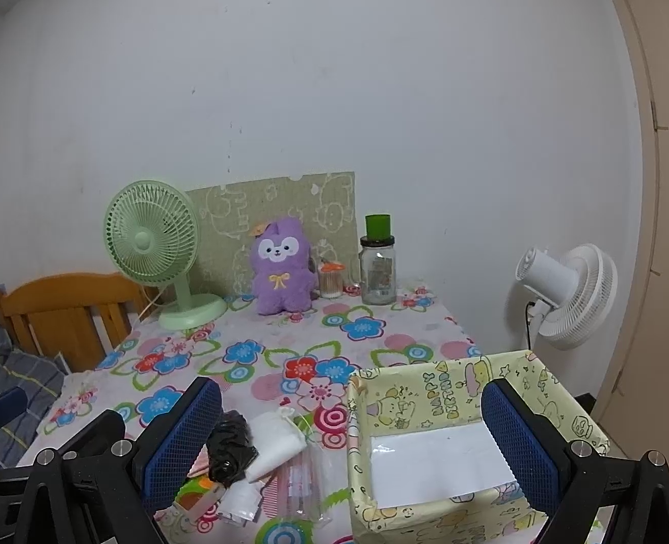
Checking: how far is the point at <596, 202> from my camera right now?
(A) 0.422 m (B) 0.136 m (C) 0.239 m (D) 0.744 m
D
Compare the point at <501, 333> with the point at <94, 192>: which one is closer to the camera?
(A) the point at <501, 333> (B) the point at <94, 192>
B
Tell me how far into the scene the point at <537, 207> sits, measured from the camera.
(A) 0.467 m (B) 0.753 m (C) 0.180 m (D) 0.290 m
B
Depth comparison between the point at <275, 447> and the point at <561, 309>: which is farther?
(A) the point at <561, 309> (B) the point at <275, 447>
A
From where this photo was taken, how far away is the point at <194, 168>?
(A) 3.035 m (B) 0.703 m (C) 1.460 m
B
